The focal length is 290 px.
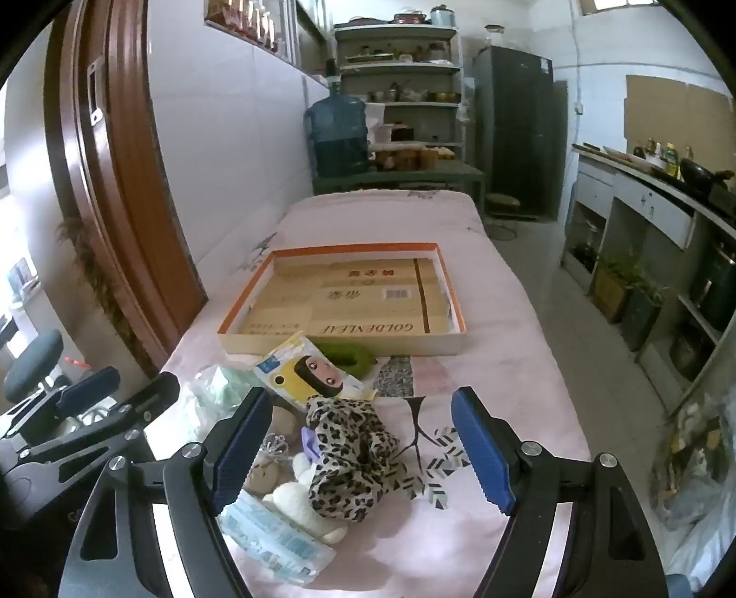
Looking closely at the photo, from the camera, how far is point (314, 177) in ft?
4.116

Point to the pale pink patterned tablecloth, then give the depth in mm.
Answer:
(509, 368), 289 mm

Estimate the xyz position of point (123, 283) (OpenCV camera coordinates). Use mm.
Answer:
(-377, -31, 324)

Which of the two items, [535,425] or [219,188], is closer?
[535,425]

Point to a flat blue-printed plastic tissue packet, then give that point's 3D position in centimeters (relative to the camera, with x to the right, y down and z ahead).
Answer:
(276, 539), at (-5.7, 15.0, 12.6)

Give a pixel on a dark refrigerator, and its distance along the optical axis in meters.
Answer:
(518, 126), 1.724 meters

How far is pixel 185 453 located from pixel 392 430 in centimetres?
20.8

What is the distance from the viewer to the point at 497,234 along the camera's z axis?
1877 mm

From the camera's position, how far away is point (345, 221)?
0.683m

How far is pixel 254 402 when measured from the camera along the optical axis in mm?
98

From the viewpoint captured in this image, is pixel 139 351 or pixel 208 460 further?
pixel 139 351

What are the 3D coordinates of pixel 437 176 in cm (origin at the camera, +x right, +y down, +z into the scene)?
(31.6, -55.8, 119.2)

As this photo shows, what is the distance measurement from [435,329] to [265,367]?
204mm

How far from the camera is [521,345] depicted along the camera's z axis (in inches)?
12.37

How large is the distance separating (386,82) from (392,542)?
8.777ft

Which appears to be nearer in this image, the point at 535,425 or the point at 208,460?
the point at 208,460

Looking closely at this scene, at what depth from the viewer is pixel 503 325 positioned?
34.7cm

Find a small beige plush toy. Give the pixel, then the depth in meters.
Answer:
[261,472], 0.187 meters

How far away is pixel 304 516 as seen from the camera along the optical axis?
149mm

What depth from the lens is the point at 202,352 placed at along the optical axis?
342 millimetres

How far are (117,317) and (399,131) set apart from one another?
2229 millimetres
